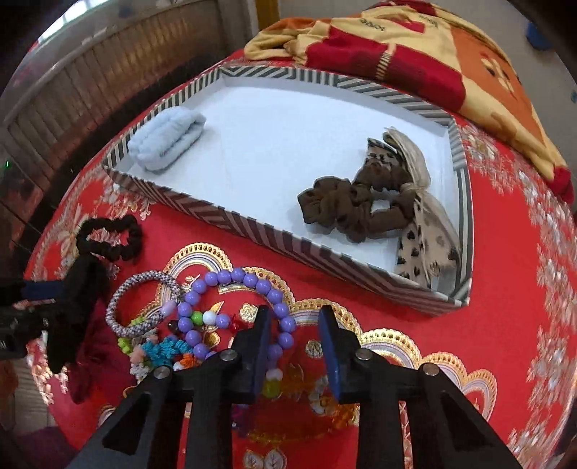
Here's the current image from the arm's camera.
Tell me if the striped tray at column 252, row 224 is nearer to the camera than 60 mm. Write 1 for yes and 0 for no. 0
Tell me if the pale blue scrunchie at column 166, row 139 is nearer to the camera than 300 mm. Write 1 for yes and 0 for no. 1
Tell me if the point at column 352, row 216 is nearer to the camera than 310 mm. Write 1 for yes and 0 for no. 1
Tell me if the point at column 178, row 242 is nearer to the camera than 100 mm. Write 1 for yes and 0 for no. 0
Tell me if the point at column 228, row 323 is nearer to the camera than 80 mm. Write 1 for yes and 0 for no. 0
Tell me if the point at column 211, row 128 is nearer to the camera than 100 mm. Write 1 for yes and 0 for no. 0
